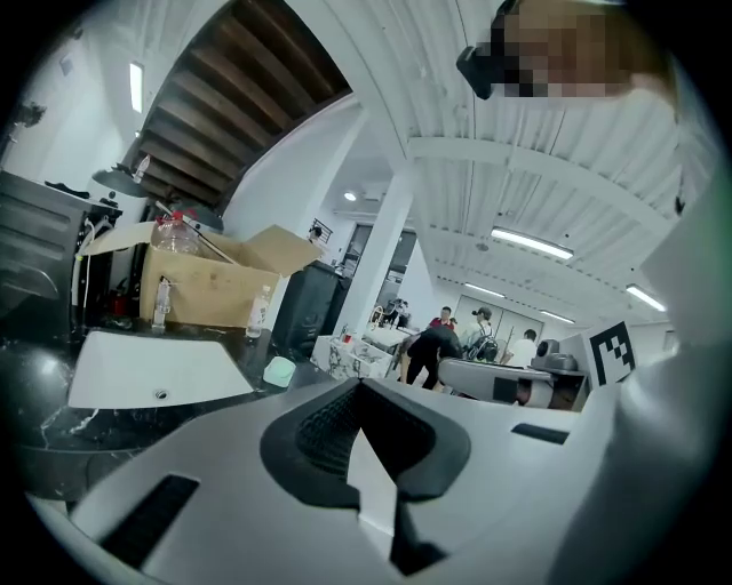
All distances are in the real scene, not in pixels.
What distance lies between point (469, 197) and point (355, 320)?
221.5 cm

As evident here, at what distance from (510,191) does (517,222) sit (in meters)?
0.62

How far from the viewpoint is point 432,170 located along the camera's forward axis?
1805 mm

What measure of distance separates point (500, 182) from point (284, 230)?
2292mm

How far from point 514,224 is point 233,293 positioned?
126.43 inches

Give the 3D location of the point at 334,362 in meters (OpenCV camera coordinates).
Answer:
(-0.193, 0.472, 1.096)

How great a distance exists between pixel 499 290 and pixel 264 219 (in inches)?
208.32

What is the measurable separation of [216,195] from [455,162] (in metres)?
2.92

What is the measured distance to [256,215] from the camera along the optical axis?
4.344ft

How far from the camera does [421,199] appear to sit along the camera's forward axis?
2.33 m

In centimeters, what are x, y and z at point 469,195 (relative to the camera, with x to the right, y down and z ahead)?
(142.2, -129.8, 192.8)

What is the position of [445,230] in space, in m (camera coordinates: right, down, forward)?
(1.581, -1.202, 3.043)

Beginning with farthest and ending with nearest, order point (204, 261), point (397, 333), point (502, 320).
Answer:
point (502, 320) > point (397, 333) > point (204, 261)

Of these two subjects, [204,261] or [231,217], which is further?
[231,217]

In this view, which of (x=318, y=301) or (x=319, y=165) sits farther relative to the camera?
(x=318, y=301)

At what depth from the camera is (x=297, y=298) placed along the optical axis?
1285 mm

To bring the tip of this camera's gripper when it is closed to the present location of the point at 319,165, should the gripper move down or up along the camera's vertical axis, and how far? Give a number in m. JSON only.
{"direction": "up", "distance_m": 0.985}

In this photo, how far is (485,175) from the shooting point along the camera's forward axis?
1.49 meters

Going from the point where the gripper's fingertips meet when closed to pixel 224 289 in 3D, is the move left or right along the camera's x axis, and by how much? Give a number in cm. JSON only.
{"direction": "left", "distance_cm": 54.3}

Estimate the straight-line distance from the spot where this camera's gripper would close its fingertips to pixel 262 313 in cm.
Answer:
69.6

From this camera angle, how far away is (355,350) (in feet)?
4.91

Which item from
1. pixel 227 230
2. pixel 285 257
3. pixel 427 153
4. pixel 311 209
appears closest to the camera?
pixel 285 257

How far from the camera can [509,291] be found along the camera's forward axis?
3.86 m

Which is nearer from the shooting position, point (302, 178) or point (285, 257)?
point (285, 257)

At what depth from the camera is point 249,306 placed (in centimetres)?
68.1

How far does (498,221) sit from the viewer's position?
208.5 cm

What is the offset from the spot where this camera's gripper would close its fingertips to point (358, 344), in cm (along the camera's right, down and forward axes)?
(-5.2, 41.5, 139.3)
